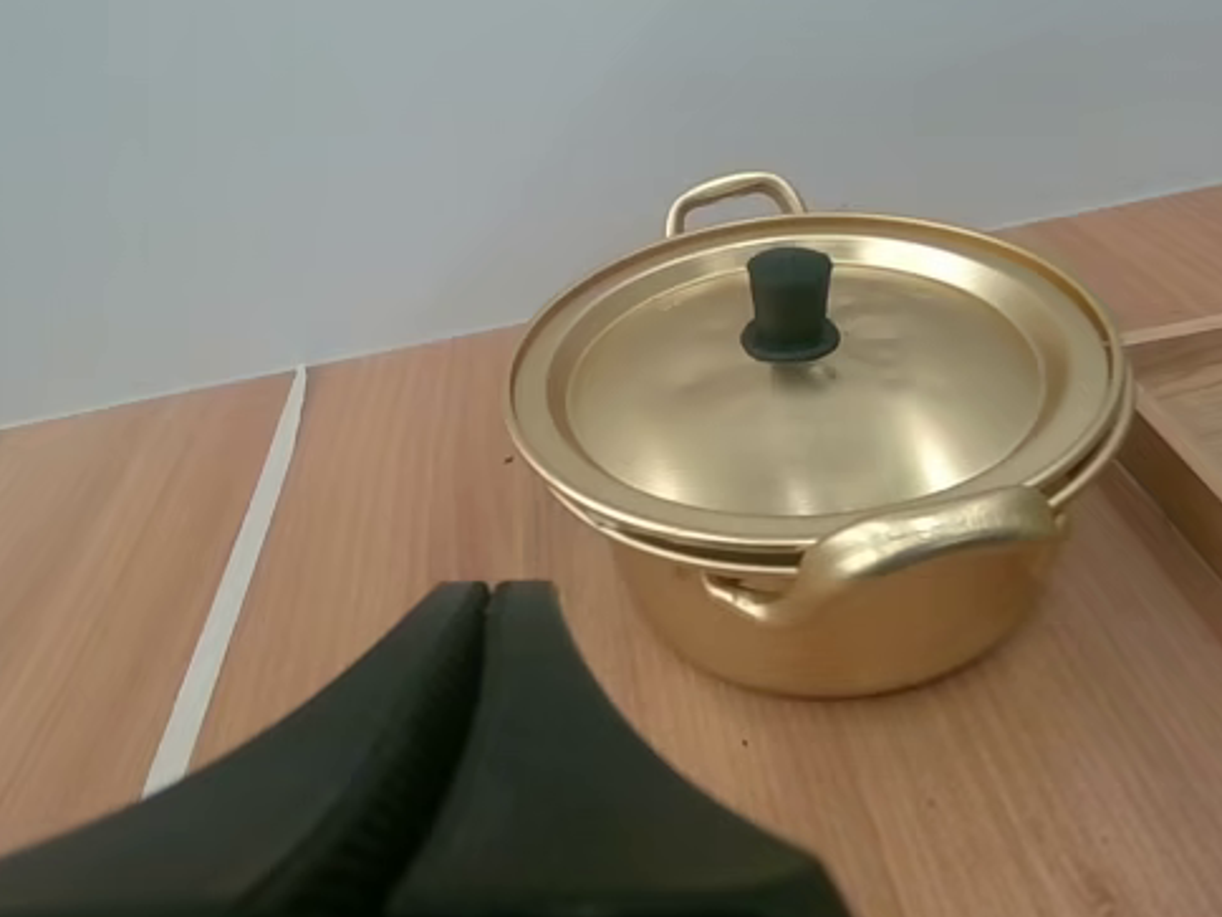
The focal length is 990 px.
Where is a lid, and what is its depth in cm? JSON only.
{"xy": [758, 382], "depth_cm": 27.0}
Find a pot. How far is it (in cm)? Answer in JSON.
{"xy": [826, 425], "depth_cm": 25.1}
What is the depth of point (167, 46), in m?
0.416
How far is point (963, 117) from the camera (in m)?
0.461
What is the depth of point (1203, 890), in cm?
21.2
